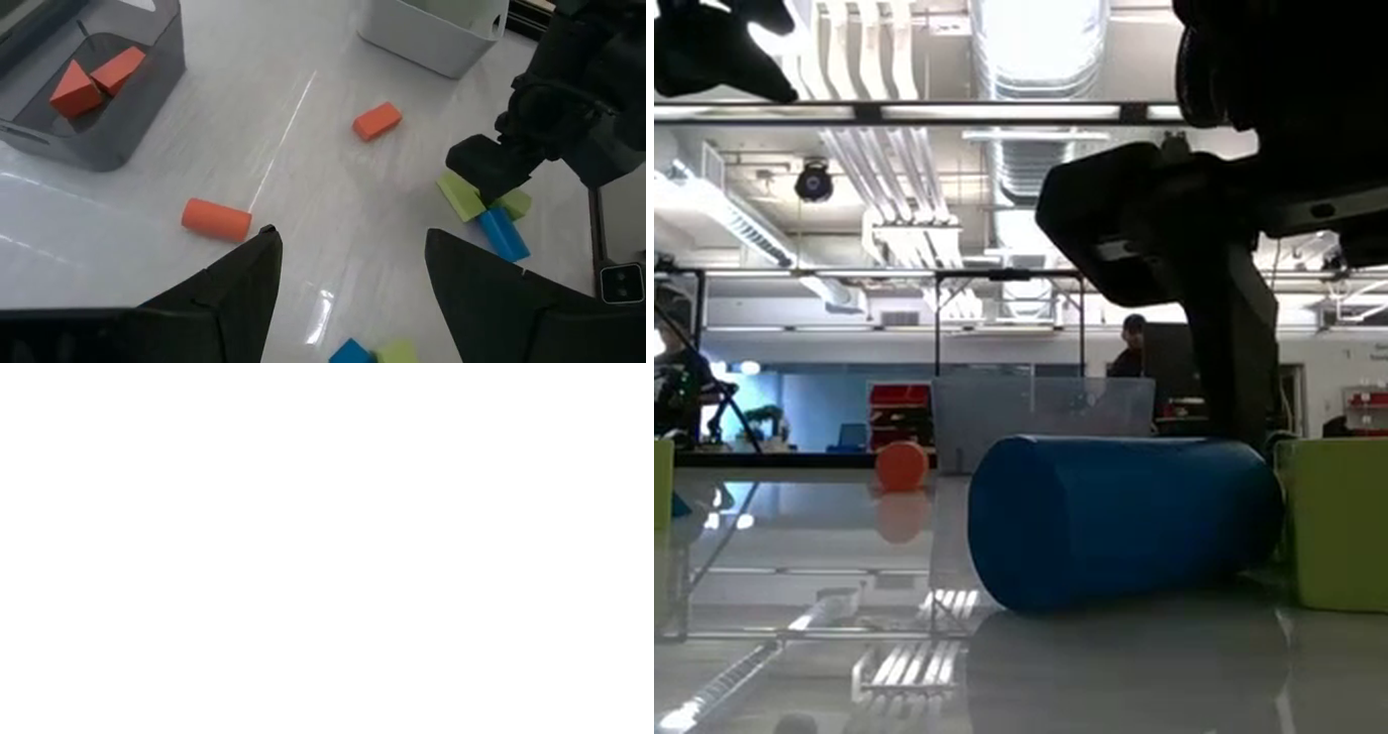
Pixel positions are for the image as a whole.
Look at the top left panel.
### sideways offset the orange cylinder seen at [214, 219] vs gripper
115 mm to the left

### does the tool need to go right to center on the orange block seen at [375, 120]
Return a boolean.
True

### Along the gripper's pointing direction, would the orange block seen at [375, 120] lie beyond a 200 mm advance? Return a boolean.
True

